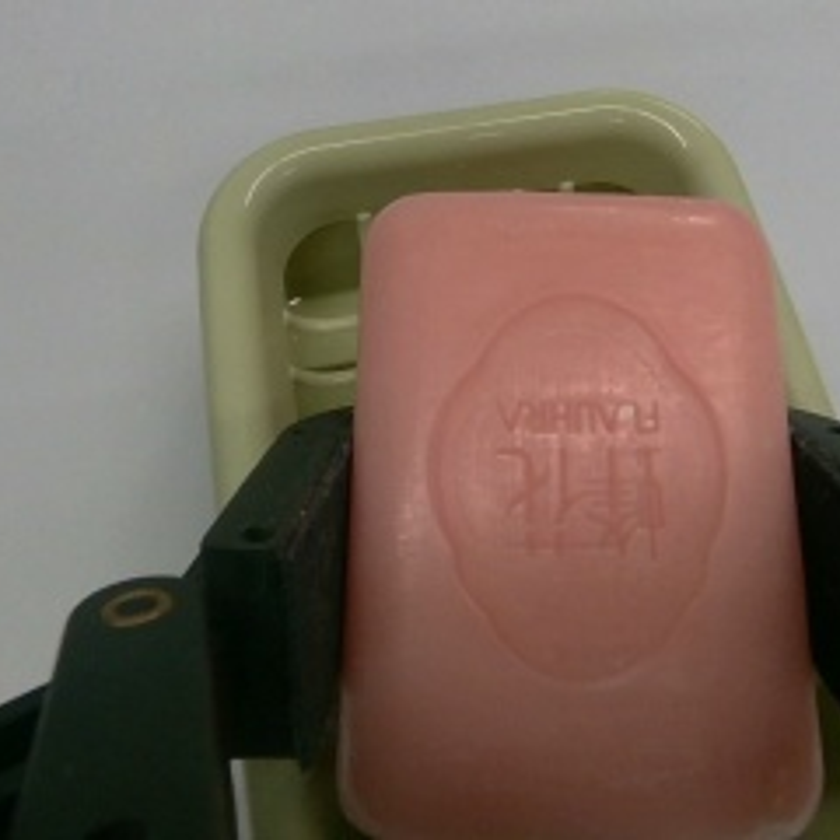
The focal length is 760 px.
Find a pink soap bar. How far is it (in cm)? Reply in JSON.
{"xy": [579, 670], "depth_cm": 6.9}
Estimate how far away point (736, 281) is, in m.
0.080
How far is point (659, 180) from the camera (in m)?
0.126
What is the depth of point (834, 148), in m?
0.161
